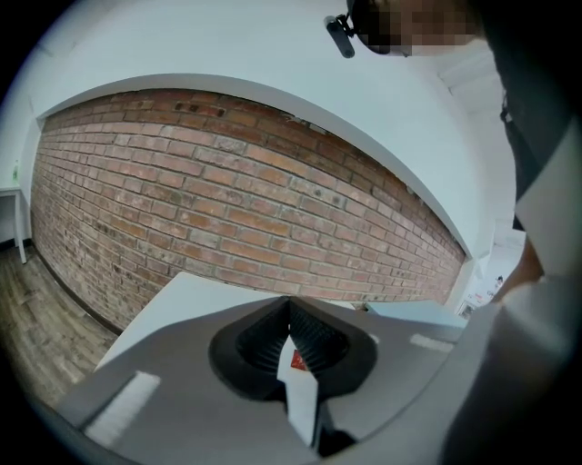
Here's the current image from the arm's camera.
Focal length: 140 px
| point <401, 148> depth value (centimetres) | 39.2 |
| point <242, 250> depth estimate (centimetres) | 48.9 |
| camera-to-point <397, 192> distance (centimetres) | 59.0 |
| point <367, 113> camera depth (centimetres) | 34.0 |
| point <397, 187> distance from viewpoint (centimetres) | 58.3 |
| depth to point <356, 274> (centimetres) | 62.5 |
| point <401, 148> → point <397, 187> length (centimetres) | 24.8 |
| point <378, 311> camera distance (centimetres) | 61.1 |
